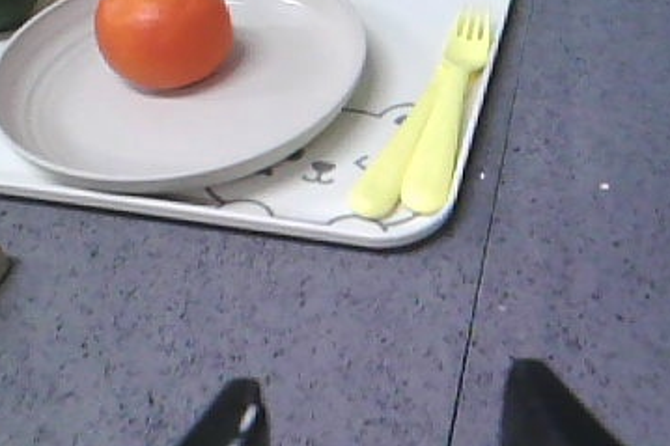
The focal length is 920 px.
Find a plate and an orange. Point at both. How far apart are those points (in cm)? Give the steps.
Plate: pixel (69, 114), depth ~ 49.2 cm
Orange: pixel (165, 27), depth ~ 46.2 cm
Offset in the image plane ~ 7.1 cm
Depth offset = 49.2 - 46.2 = 3.0 cm
Distance = sqrt(offset in the image plane**2 + depth offset**2) = sqrt(7.1**2 + 3.0**2) = 7.7 cm
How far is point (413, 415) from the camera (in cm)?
34.7
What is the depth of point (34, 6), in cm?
55.7
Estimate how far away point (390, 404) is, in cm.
35.1
